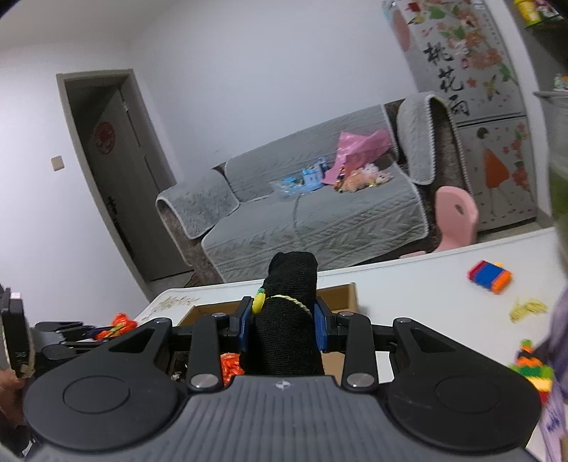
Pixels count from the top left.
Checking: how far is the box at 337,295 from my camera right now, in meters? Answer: 0.398
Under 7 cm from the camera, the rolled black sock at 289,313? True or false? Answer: false
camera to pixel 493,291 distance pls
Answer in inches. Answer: 11.1
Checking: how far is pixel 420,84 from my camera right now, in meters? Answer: 1.166
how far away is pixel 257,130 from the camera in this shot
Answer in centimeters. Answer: 177.7
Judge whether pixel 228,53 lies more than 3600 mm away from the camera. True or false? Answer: false
